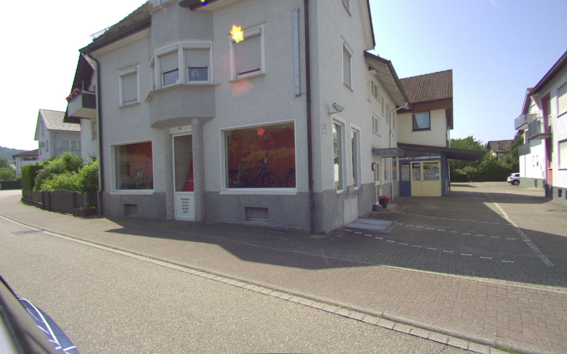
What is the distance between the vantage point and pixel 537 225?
9192 millimetres

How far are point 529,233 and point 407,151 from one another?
43.4 feet

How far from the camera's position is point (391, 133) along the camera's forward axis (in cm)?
1752

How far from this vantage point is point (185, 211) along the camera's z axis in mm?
9554

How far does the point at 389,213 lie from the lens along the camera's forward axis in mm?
12643

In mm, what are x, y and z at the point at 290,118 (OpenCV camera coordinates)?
(309, -1472, 7793)

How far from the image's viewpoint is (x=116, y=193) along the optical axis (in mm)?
11799

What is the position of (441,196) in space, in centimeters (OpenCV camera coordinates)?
(1080, 129, 1956)

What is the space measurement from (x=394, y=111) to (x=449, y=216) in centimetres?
758

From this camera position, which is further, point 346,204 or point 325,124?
point 346,204

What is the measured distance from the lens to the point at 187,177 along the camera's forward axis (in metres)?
10.3

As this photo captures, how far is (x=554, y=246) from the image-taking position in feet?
20.9

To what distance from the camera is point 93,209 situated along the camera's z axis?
12.4m

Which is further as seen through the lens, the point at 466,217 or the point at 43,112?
the point at 43,112

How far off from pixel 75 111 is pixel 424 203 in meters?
24.7

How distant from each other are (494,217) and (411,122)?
10.6 meters

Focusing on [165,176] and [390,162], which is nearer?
[165,176]

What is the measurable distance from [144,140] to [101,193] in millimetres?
3214

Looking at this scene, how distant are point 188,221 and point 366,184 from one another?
262 inches

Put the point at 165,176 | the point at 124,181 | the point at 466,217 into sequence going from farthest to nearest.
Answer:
the point at 124,181
the point at 466,217
the point at 165,176

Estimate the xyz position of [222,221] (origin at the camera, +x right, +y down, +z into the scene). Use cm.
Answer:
(-171, 135, 892)

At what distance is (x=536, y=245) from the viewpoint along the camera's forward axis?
6440 millimetres

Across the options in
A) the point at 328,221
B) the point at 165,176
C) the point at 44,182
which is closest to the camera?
the point at 328,221
